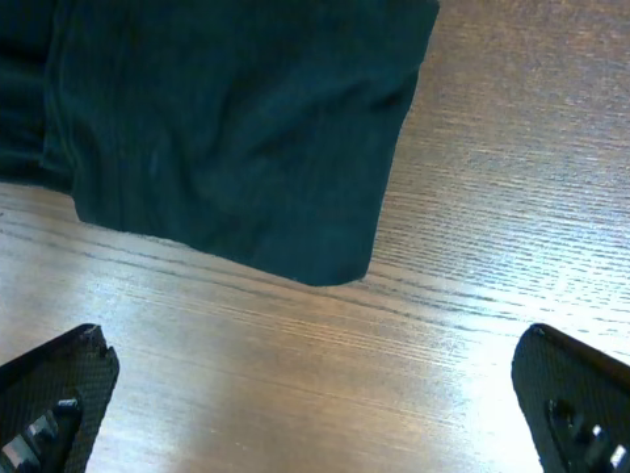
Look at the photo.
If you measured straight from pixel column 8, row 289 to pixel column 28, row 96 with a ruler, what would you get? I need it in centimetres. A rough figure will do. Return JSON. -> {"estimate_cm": 16}
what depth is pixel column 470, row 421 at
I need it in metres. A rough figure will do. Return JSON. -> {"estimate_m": 0.25}
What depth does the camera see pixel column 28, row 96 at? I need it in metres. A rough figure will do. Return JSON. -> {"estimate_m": 0.20}
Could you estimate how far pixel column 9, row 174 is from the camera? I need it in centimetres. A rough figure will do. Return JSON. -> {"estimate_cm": 22}
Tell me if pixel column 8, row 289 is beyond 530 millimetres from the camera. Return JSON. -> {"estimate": false}
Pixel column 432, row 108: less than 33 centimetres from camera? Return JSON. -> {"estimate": true}
